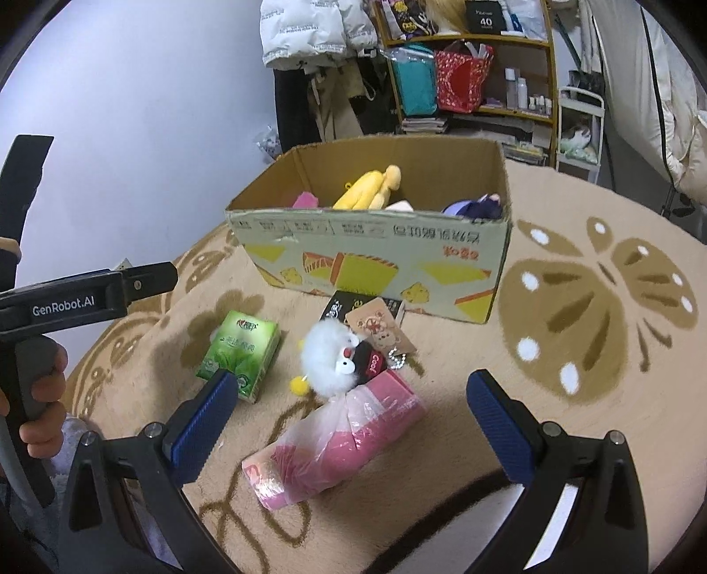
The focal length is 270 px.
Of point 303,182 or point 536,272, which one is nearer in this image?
point 536,272

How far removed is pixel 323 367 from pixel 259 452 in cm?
8.0

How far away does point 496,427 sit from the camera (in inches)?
3.03

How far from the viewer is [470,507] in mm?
126

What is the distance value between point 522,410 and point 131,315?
1.766ft

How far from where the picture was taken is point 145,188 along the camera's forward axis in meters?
0.836

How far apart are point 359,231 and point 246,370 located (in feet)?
0.472

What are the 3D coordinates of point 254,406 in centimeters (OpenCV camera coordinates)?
(-8.5, 9.9, 21.1)

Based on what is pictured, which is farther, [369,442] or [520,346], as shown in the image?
[520,346]

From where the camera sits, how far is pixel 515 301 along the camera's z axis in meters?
0.222

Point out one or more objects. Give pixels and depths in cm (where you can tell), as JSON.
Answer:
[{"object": "box", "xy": [376, 261], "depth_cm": 20.8}, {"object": "green tissue pack", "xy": [241, 353], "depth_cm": 21.7}, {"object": "shelf", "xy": [554, 81]}, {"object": "pink bagged pack", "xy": [336, 446], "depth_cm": 15.1}, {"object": "white fluffy toy", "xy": [329, 358], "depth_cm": 18.7}, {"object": "rug", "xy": [597, 309]}]

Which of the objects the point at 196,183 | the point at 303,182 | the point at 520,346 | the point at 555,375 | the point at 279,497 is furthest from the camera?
the point at 196,183

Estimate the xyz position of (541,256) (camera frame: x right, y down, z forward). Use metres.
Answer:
(0.210, -0.040, 0.249)

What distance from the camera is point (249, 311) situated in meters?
0.292

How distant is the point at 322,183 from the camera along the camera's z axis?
33.8 cm

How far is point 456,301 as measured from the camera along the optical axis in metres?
0.209

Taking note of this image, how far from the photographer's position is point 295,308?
0.281 meters

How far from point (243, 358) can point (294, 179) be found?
0.746 ft
